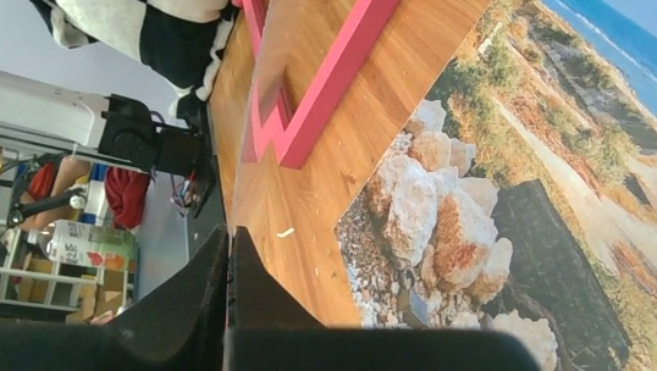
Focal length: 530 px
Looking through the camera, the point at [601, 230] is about 202 millimetres away.
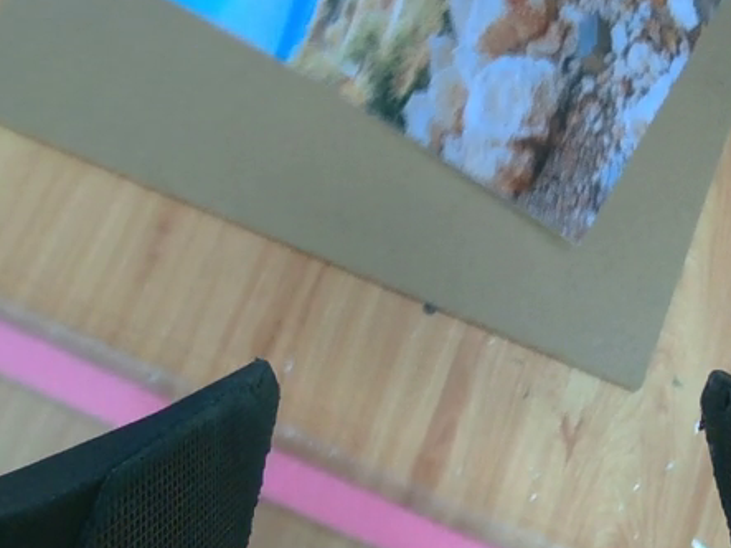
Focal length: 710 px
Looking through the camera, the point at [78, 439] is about 370 millimetres away.
